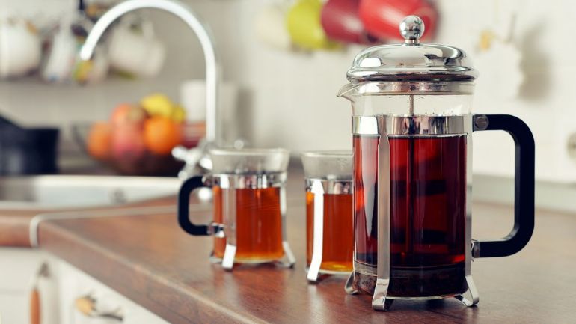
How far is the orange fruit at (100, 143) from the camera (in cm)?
241.6
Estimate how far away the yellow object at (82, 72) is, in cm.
262.6
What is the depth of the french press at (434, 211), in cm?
110.1
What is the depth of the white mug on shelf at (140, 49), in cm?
268.9
